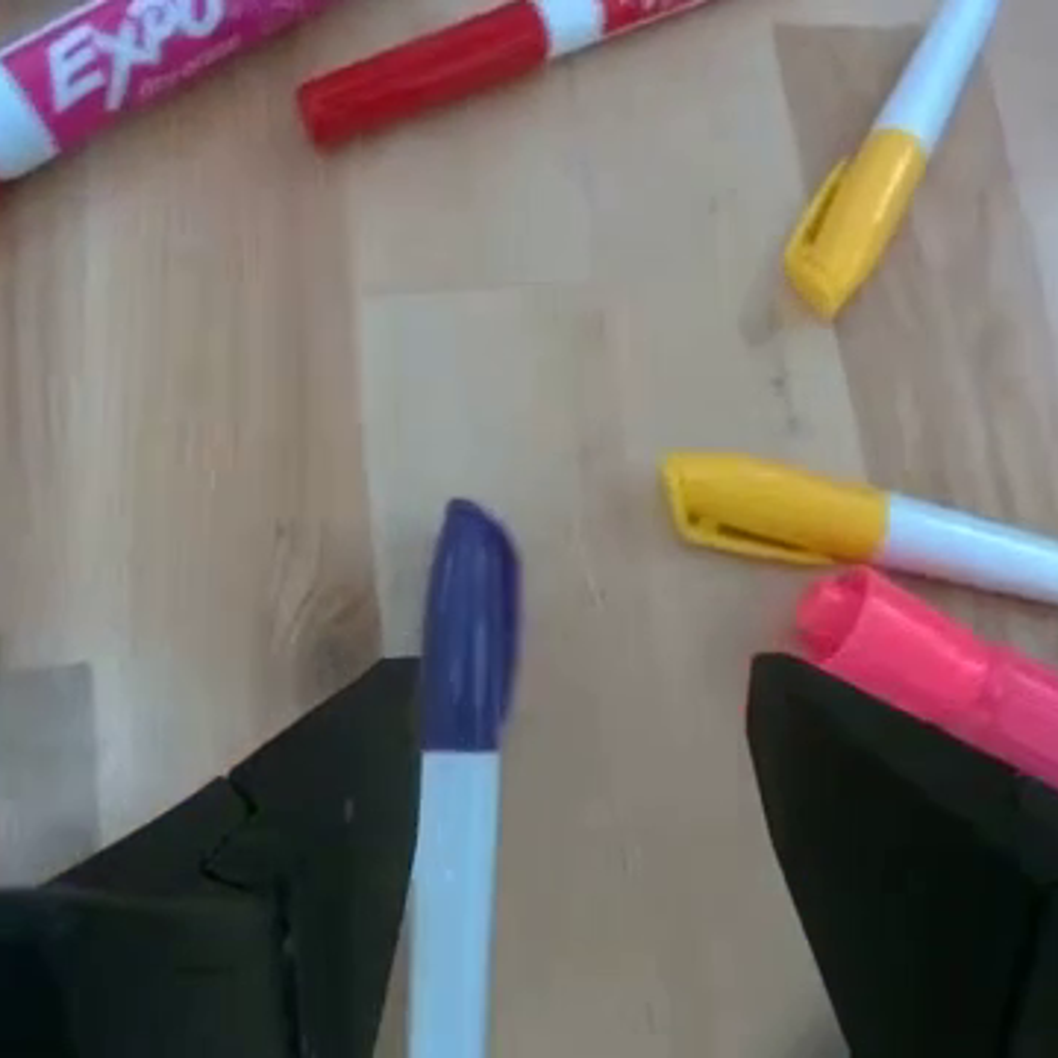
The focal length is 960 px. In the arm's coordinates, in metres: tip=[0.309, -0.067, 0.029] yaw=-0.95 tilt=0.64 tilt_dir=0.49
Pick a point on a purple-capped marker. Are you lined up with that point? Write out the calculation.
Purple-capped marker: pixel (456, 706)
Going straight down, the gripper lands at: (548, 735)
Offset right in the image ≈ -0.015 m
Offset up in the image ≈ 0.003 m
Image right, in the arm's axes = (cos(yaw), sin(yaw)) = (cos(-0.95), sin(-0.95)) = (0.582, -0.813)
Image up, in the arm's axes = (-sin(yaw), cos(yaw)) = (0.813, 0.582)
Move = offset right × image right + offset up × image up = -0.015 × (0.582, -0.813) + 0.003 × (0.813, 0.582) = (-0.006, 0.014) m
New position = tip + move = (0.309, -0.067) + (-0.006, 0.014) = (0.303, -0.053) m
Length of the move = √((-0.006)² + 0.014²) = 0.015 m
Lined up (within 0.02 m)? 0.015 < 0.02, so yes
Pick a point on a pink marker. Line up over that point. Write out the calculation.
Pink marker: pixel (1033, 733)
Going straight down, the gripper lands at: (548, 735)
Offset right in the image ≈ 0.075 m
Offset up in the image ≈ -0.001 m
Image right, in the arm's axes = (cos(yaw), sin(yaw)) = (cos(-0.95), sin(-0.95)) = (0.582, -0.813)
Image up, in the arm's axes = (-sin(yaw), cos(yaw)) = (0.813, 0.582)
Move = offset right × image right + offset up × image up = 0.075 × (0.582, -0.813) + (-0.001) × (0.813, 0.582) = (0.043, -0.062) m
New position = tip + move = (0.309, -0.067) + (0.043, -0.062) = (0.352, -0.129) m
Length of the move = √(0.043² + (-0.062)²) = 0.075 m
Lined up to begin with (within 0.02 m)? 0.075 ≥ 0.02, so no
